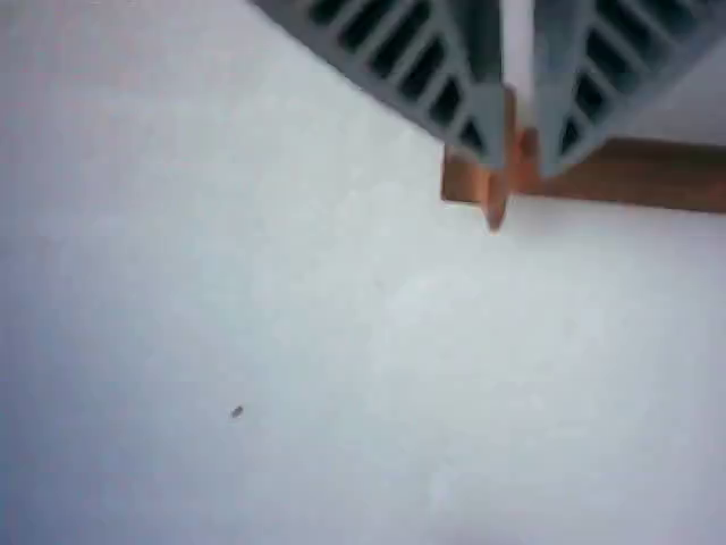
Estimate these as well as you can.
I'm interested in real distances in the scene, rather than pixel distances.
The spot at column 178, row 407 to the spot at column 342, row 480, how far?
8.0 centimeters
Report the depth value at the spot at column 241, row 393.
23.0 centimeters
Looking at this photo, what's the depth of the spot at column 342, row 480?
23.0 centimeters
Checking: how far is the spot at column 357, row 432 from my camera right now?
22.9 centimeters
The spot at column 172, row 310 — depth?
23.0 centimeters
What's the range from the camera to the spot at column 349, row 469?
23.0 centimeters
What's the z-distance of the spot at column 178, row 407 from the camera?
23.1 centimeters
